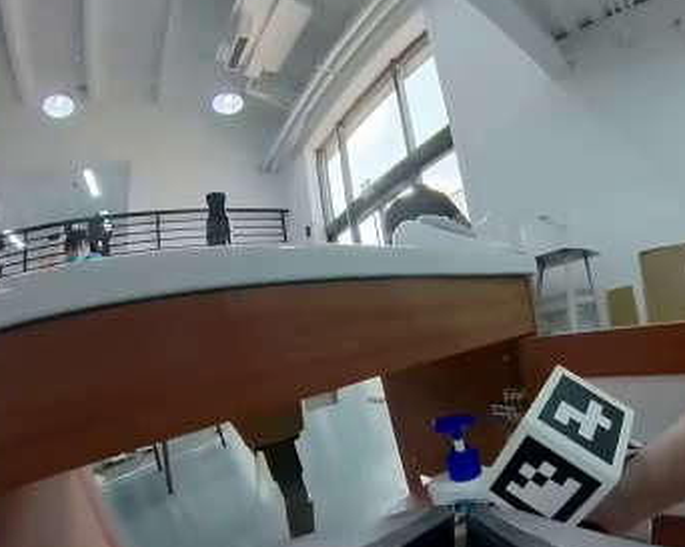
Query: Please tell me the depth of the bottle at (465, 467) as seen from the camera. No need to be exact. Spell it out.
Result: Twenty centimetres
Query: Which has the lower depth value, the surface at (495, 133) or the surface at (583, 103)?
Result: The surface at (583, 103)
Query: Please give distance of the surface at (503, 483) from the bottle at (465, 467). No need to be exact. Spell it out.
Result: Nine centimetres
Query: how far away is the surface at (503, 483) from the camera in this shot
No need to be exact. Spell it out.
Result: Thirteen centimetres
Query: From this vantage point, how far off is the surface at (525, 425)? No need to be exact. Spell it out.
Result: Twelve centimetres
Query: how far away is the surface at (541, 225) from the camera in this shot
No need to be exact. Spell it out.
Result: One hundred sixty-seven centimetres
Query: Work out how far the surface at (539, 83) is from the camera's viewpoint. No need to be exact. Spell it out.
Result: Two hundred twenty centimetres
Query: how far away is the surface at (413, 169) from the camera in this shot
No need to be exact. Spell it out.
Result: Three hundred ninety-nine centimetres
